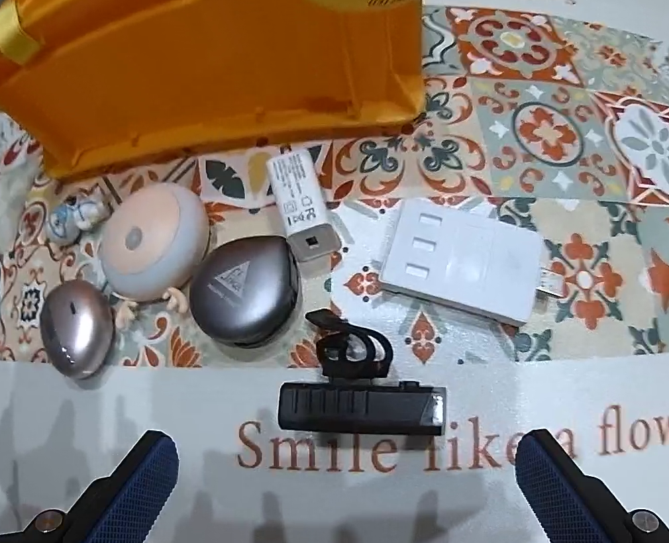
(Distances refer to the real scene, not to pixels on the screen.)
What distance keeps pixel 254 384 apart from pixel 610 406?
186mm

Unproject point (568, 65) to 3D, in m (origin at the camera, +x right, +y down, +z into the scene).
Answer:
(0.177, -0.166, 0.249)

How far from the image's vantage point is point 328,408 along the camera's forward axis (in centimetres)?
16.4

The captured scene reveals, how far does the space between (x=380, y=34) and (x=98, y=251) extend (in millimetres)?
221

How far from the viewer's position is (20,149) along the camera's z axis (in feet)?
1.05

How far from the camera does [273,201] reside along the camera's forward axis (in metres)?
0.24

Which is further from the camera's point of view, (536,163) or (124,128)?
(124,128)

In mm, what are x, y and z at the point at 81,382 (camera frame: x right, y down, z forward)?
(-160, 65, 216)

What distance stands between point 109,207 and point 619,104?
1.240 ft

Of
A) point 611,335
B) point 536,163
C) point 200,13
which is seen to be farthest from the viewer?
point 536,163

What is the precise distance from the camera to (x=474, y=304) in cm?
18.1

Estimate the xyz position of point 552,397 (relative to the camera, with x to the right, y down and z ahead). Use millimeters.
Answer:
(108, 60, 174)

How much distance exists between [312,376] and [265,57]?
0.554 ft

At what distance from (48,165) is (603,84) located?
43.5 cm

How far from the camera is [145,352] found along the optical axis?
0.706 feet

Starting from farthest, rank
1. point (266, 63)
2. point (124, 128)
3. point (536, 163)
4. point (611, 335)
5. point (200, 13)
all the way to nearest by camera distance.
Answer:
point (124, 128) > point (536, 163) > point (266, 63) > point (611, 335) > point (200, 13)

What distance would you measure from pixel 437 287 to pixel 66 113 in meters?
0.26

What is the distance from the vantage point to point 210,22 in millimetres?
165

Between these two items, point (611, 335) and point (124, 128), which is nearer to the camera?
point (611, 335)

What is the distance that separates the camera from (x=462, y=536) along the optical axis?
158 mm

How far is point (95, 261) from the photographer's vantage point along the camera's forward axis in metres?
0.24

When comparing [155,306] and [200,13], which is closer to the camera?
[200,13]

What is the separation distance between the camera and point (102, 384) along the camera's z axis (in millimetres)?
213
